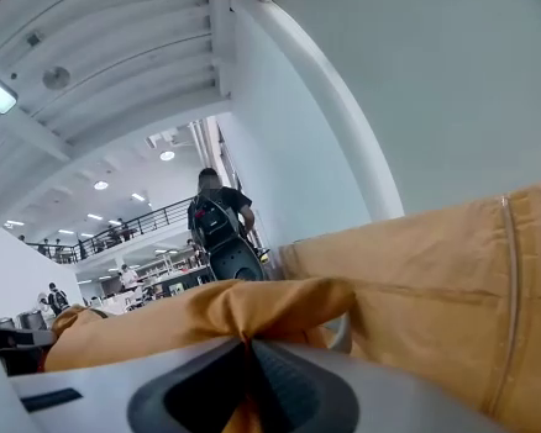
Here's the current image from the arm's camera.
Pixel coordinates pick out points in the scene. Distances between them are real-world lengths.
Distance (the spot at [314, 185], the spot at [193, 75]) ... 1.7 meters
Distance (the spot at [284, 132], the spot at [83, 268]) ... 7.4 meters
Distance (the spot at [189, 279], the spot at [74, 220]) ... 6.1 meters
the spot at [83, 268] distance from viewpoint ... 4.3 meters
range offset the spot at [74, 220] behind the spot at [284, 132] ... 3.3 meters
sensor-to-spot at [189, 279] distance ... 2.0 meters
